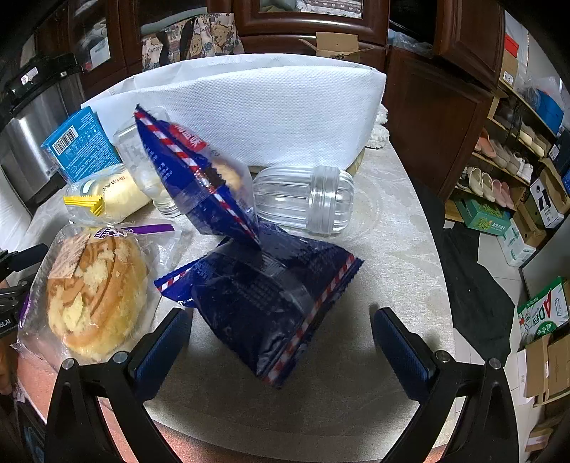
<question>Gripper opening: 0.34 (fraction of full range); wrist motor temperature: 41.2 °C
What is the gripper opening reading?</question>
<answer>0.34 of full range</answer>
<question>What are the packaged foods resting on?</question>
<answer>A pale tabletop.</answer>
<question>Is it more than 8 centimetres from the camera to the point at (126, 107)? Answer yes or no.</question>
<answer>yes</answer>
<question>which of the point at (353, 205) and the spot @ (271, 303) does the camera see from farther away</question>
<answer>the point at (353, 205)</answer>
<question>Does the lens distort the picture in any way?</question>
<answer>Yes, it is a wide-angle view that makes straight edges look curved.</answer>
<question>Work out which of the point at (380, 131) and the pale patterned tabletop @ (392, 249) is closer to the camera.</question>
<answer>the pale patterned tabletop @ (392, 249)</answer>
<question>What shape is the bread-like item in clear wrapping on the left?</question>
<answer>It is round, like a bun.</answer>
